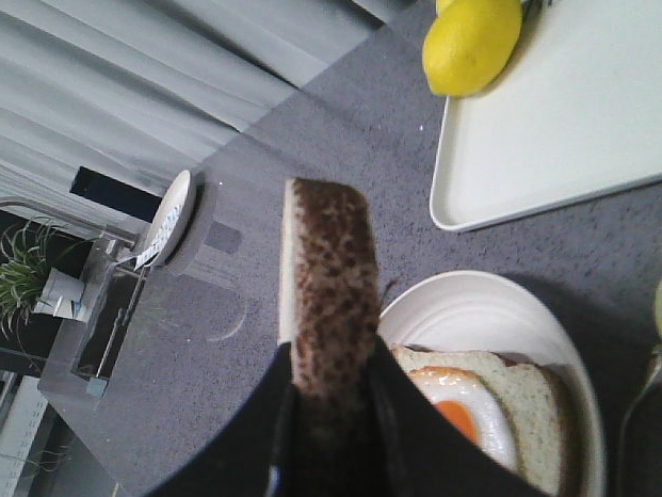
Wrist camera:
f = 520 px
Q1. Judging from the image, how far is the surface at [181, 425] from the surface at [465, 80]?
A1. approx. 534 mm

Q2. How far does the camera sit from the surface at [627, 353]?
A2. approx. 250 mm

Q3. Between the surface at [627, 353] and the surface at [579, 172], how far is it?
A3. approx. 112 mm

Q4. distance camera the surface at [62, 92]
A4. approx. 986 mm

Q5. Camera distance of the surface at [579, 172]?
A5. approx. 310 mm

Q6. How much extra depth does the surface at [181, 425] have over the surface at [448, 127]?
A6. approx. 252 mm

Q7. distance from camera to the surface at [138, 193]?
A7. approx. 1266 mm

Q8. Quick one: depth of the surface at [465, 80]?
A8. approx. 394 mm

